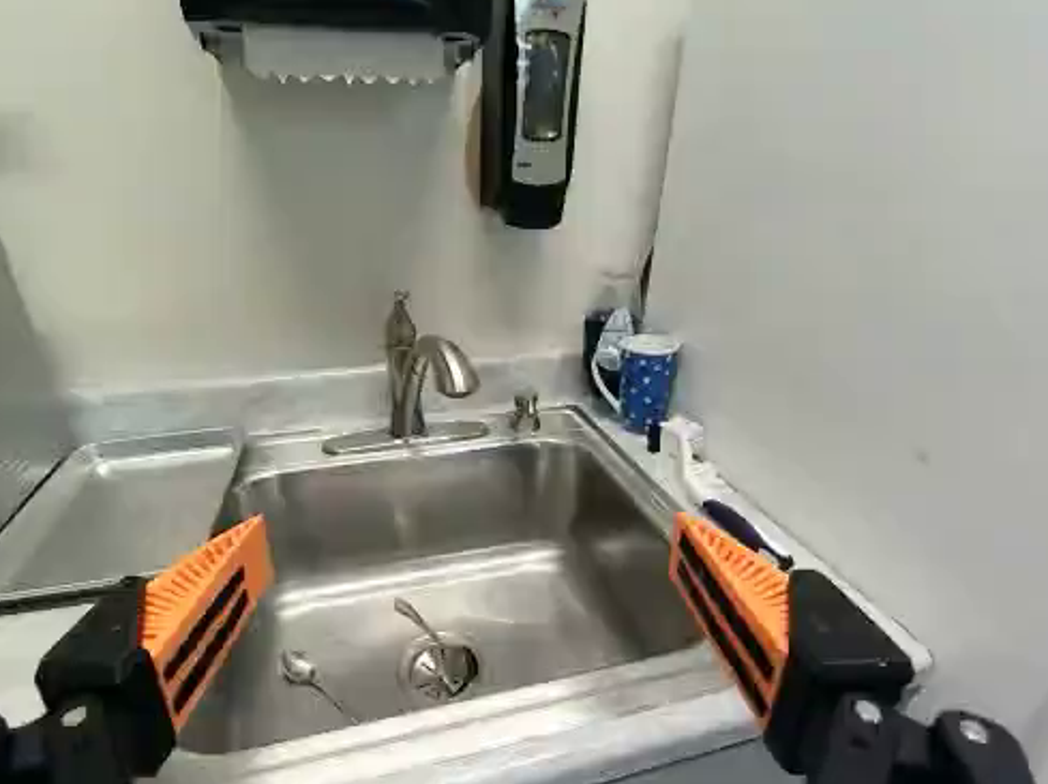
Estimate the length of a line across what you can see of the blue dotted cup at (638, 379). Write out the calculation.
Actual size ≈ 14.8 cm
Opposite edges: (630, 429), (646, 336)
Apparent size = √((646 - 630)² + (429 - 336)²) = 94 px
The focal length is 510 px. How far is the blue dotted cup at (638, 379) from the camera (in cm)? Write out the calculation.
Depth = focal length · actual size / apparent size = 510 · 14.8 / 94 = 80.3 cm
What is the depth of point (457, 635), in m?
0.733
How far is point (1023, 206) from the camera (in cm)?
35.3
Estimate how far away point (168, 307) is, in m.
0.748
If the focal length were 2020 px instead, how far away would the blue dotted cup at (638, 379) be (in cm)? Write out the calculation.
Depth = focal length · actual size / apparent size = 2020 · 14.8 / 94 = 318.0 cm
